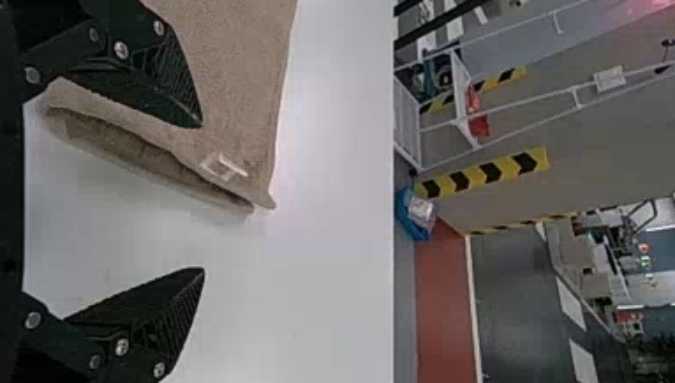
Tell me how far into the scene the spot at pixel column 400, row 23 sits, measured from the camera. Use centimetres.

Its depth is about 311.8 cm.

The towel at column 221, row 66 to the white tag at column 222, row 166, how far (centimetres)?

About 9.6 cm.

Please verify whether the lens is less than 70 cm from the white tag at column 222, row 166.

Yes.

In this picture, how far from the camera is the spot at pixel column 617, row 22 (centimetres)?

207.8 cm or so.

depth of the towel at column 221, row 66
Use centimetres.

33.5 cm or so.

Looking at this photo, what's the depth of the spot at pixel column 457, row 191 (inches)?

92.3 in.

